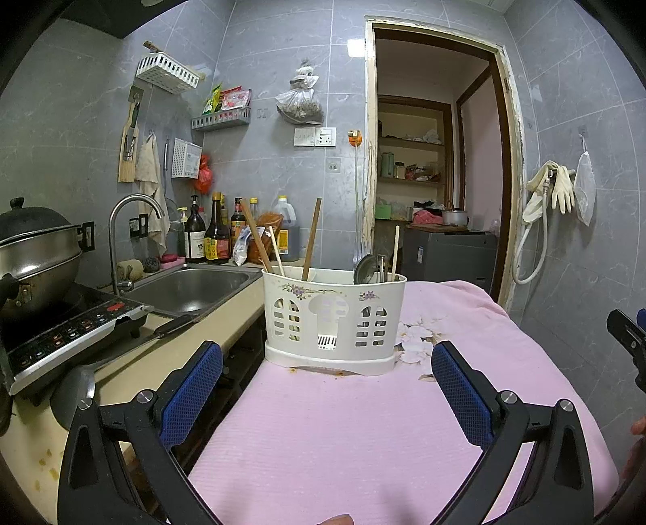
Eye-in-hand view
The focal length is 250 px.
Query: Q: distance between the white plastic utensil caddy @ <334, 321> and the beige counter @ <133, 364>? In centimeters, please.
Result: Estimated: 29.7 centimeters.
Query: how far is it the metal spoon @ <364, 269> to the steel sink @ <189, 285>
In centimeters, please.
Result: Looks like 71.6 centimeters.
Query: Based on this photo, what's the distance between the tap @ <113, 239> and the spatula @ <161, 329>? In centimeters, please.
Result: That's roughly 35.3 centimeters.
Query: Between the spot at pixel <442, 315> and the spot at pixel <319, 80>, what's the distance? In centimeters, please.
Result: Approximately 101.4 centimeters.
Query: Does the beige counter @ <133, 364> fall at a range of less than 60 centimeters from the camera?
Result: yes
